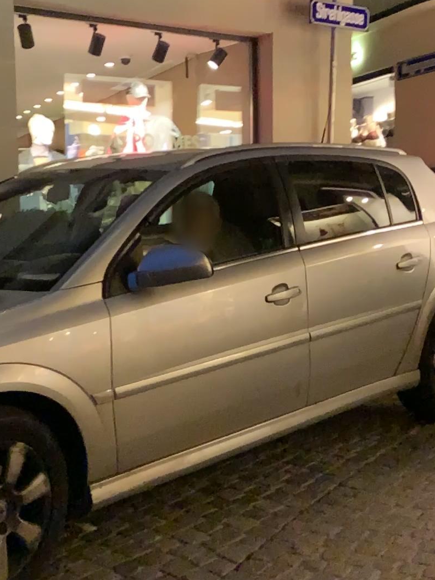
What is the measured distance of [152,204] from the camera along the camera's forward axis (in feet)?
10.6

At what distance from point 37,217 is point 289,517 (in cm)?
152

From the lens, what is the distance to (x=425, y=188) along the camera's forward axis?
4.91m

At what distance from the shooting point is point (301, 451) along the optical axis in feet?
13.4

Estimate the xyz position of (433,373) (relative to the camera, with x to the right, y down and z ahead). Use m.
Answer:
(1.11, 0.43, 4.58)

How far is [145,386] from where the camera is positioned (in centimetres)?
306

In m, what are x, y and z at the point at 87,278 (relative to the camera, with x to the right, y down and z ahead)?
(-0.44, -0.04, 2.96)

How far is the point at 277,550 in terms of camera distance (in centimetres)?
305

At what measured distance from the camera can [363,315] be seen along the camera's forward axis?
3.99m

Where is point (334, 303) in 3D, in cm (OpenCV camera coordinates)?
(51, 6, 386)

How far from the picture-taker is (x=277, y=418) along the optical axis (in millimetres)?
3647

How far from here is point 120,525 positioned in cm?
325

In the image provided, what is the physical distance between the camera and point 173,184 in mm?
3332
